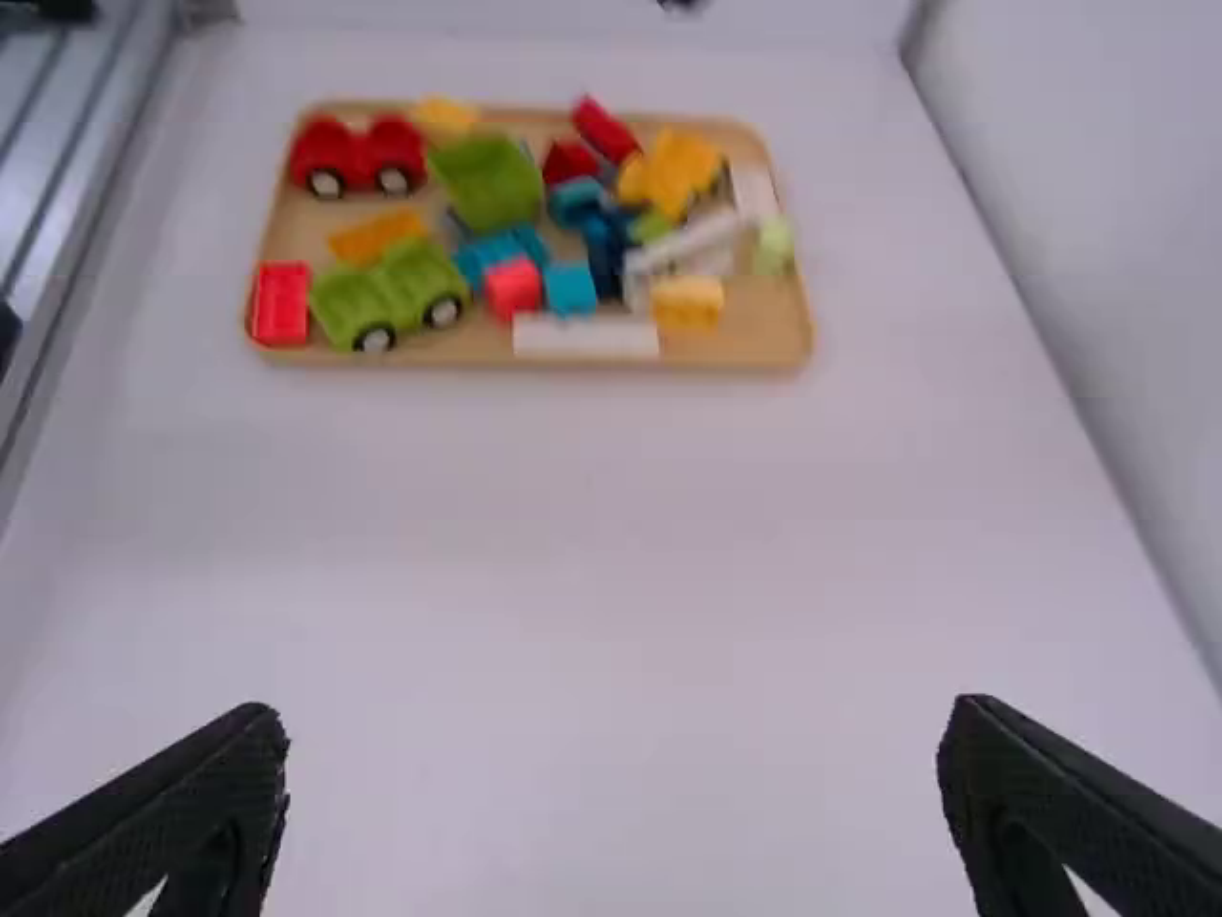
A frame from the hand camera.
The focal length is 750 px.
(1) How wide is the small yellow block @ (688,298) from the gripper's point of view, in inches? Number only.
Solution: 1.9
